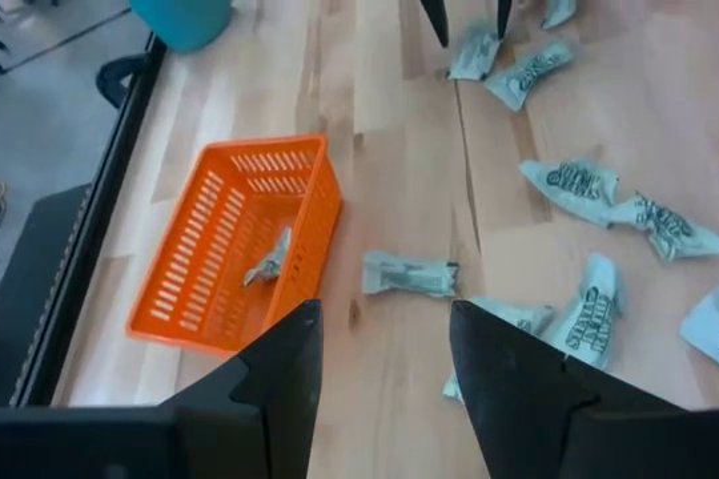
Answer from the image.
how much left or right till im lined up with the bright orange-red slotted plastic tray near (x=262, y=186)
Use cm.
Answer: left by 8.0 centimetres
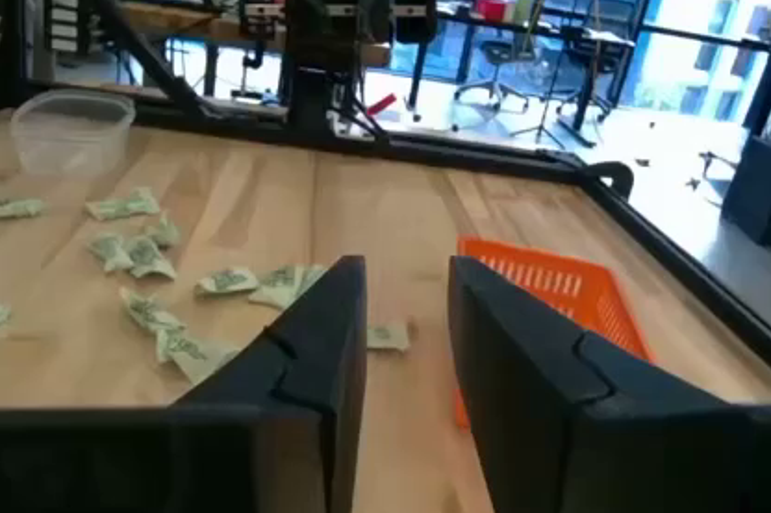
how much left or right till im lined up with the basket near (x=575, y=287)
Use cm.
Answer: right by 14.2 centimetres
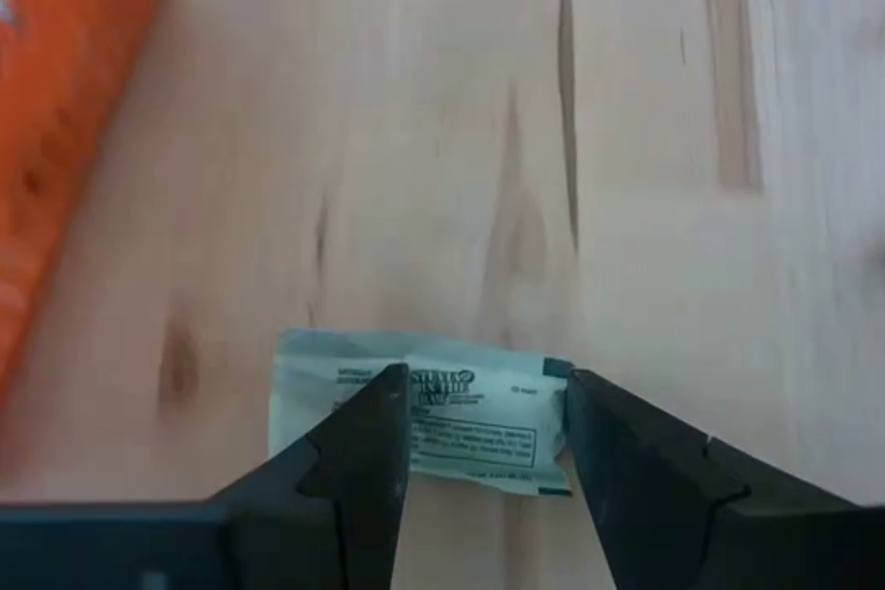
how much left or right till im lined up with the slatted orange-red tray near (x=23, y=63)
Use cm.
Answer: left by 8.2 centimetres
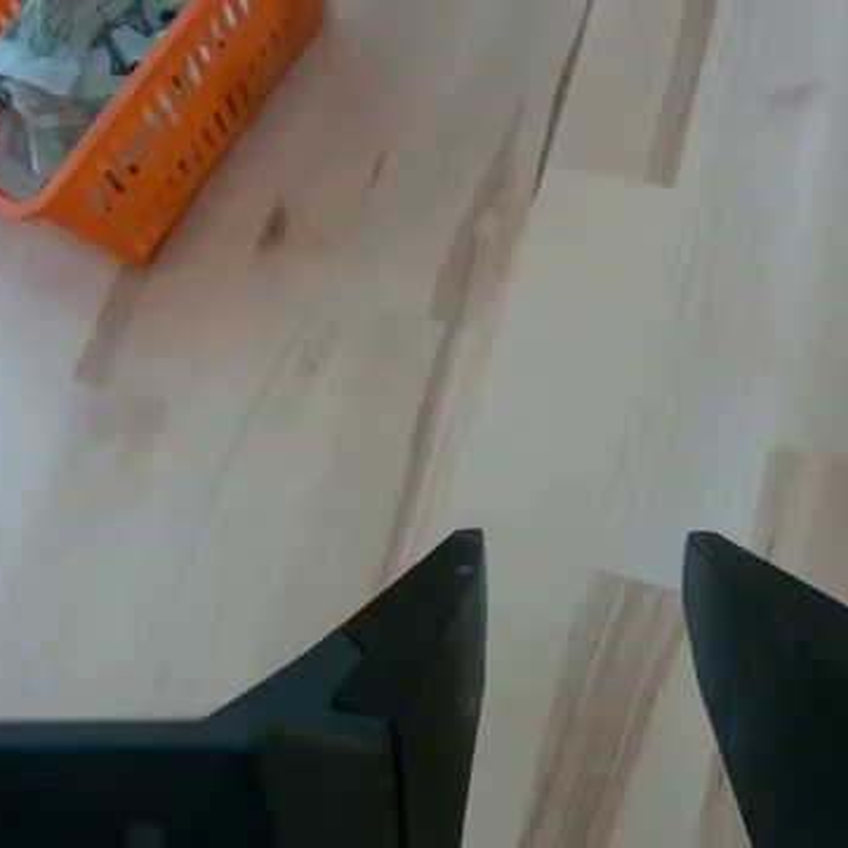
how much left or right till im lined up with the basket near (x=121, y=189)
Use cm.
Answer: left by 12.8 centimetres
